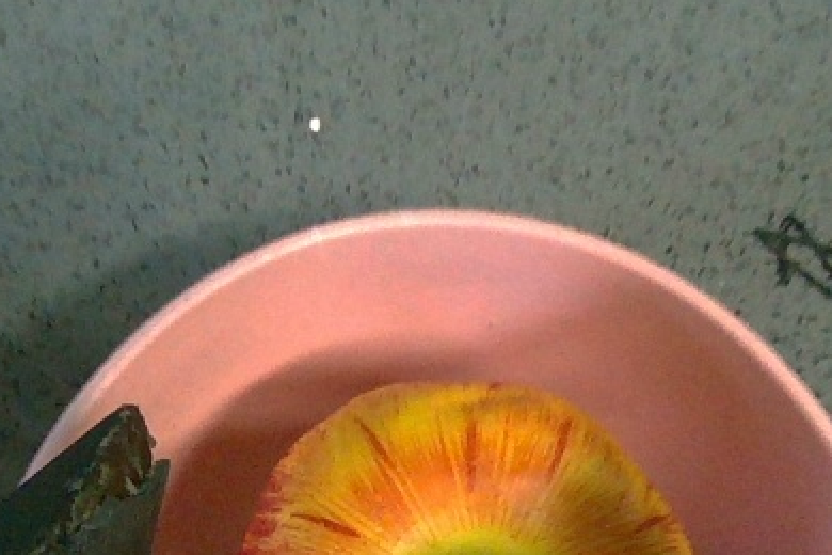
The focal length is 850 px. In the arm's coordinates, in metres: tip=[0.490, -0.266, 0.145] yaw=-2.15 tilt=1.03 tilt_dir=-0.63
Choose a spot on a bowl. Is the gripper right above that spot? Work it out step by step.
Bowl: pixel (348, 306)
Going straight down, the gripper lands at: (471, 452)
Error right in the image ≈ -0.016 m
Error up in the image ≈ 0.032 m
Image right, in the arm's axes = (cos(yaw), sin(yaw)) = (cos(-2.15), sin(-2.15)) = (-0.547, -0.837)
Image up, in the arm's axes = (-sin(yaw), cos(yaw)) = (0.837, -0.547)
Move = error right × image right + error up × image up = -0.016 × (-0.547, -0.837) + 0.032 × (0.837, -0.547) = (0.036, -0.004) m
Goal = tip + move = (0.490, -0.266) + (0.036, -0.004) = (0.526, -0.270) m
Length of the move = √(0.036² + (-0.004)²) = 0.036 m
Lined up (within 0.02 m)? 0.036 ≥ 0.02, so no
